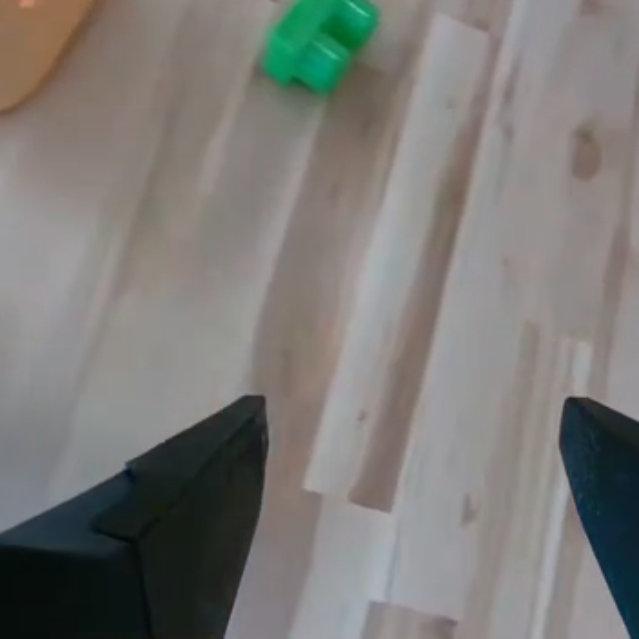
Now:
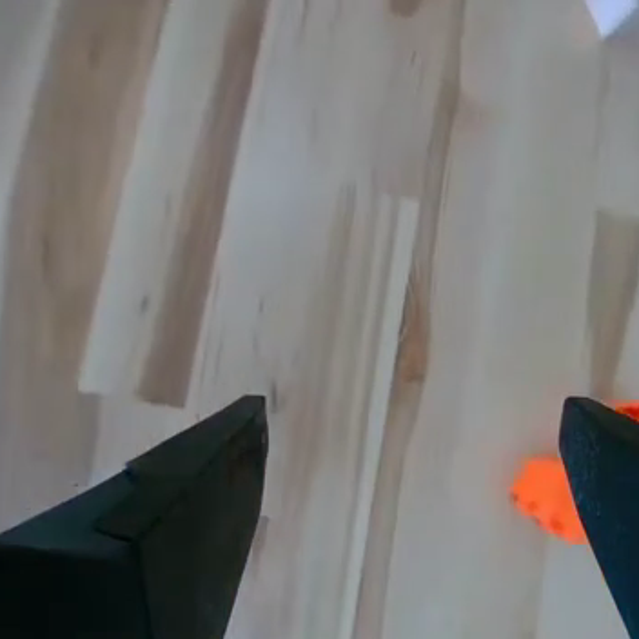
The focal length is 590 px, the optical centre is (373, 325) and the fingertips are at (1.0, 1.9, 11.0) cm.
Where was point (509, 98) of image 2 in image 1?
out of view
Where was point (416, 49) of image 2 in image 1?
[593, 209]
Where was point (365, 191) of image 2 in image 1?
[548, 331]
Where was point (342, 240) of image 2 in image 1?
[527, 373]
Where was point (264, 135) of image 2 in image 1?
[466, 278]
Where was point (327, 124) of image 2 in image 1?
[518, 270]
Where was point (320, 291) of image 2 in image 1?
[508, 416]
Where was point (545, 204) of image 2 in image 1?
out of view
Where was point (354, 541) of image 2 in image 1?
out of view
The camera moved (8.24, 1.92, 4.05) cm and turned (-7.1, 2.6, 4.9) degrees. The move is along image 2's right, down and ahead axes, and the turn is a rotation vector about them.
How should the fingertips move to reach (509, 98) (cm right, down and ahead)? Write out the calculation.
Match in image 1: out of view, so can't triangulate
Depth by eye: about 30.1 cm
Right of the camera = (x - centre x) * depth / focal length = (509 - 373) * 30.1 / 590 = 6.9 cm
Down from the camera = (y - centre y) * depth / focal length = (98 - 325) * 30.1 / 590 = -11.6 cm
From the fingertips = (right, down, depth) - fingertips = (6.9, -11.6, 30.1) - (1.0, 1.9, 11.0) = (5.9, -13.5, 19.1) cm
Between the fingers? no
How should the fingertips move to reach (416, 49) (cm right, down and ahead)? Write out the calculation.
Match in image 1: (593, 209)
Lens distortion: small
Corrected for the turn = (593, 209) rotated by (7.1, -2.6, -4.9) degrees = (556, 115)
Parallax in x = 556 - 416 = 140 px
Pixels from centre = 556 - 373 = 183 px
Depth = (focal length * move right - pixels from centre * move ahead) / parallax = (590 * 8.24 - 183 * 4.05) / 140 = (4861.6 - 741.15) / 140 = 4120.45 / 140 = 29.4 cm
Right of the camera = (x - centre x) * depth / focal length = (416 - 373) * 29.4 / 590 = 2.1 cm
Down from the camera = (y - centre y) * depth / focal length = (49 - 325) * 29.4 / 590 = -13.8 cm
From the fingertips = (right, down, depth) - fingertips = (2.1, -13.8, 29.4) - (1.0, 1.9, 11.0) = (1.1, -15.7, 18.4) cm
Between the fingers? no
